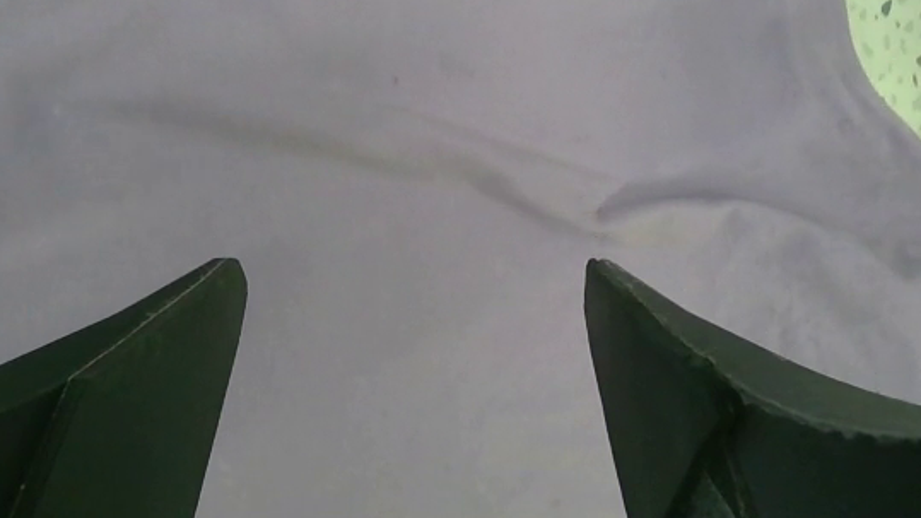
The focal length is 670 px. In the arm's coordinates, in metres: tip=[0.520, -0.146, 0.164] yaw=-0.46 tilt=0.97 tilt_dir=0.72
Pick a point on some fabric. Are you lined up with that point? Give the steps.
Fabric: pixel (409, 74)
Going straight down, the gripper lands at: (249, 227)
Error right in the image ≈ 0.074 m
Error up in the image ≈ 0.070 m
Image right, in the arm's axes = (cos(yaw), sin(yaw)) = (cos(-0.46), sin(-0.46)) = (0.896, -0.444)
Image up, in the arm's axes = (-sin(yaw), cos(yaw)) = (0.444, 0.896)
Move = error right × image right + error up × image up = 0.074 × (0.896, -0.444) + 0.070 × (0.444, 0.896) = (0.097, 0.030) m
Target = tip + move = (0.520, -0.146) + (0.097, 0.030) = (0.617, -0.116) m
Length of the move = √(0.097² + 0.030²) = 0.102 m
Lined up (within 0.02 m)? 0.102 ≥ 0.02, so no
